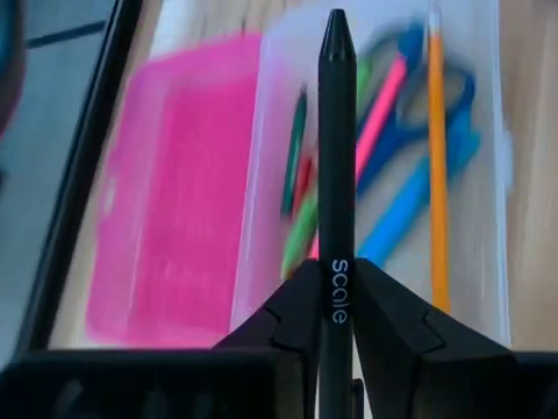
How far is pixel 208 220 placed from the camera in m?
0.27

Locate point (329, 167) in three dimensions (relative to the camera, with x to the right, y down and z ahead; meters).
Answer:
(0.012, -0.010, 0.092)

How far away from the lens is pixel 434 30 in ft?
0.66

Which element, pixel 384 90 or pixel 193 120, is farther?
pixel 193 120

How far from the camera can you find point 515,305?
0.17m

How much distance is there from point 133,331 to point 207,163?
0.429 feet

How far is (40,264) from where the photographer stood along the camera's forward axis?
34.9cm

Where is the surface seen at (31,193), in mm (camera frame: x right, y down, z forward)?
(-1301, -82, 2066)

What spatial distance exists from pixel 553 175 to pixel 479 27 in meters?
0.09

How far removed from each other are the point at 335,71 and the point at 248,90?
0.20 meters

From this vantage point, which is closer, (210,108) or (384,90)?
(384,90)

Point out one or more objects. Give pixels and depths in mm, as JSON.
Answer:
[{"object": "black pen", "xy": [336, 139], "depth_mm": 90}]

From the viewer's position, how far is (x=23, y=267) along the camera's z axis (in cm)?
195.8

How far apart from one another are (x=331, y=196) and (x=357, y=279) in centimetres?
2.2

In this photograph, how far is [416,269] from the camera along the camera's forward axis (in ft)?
0.63

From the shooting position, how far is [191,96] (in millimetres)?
311

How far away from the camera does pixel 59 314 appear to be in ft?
1.14

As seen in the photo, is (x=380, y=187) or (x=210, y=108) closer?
(x=380, y=187)
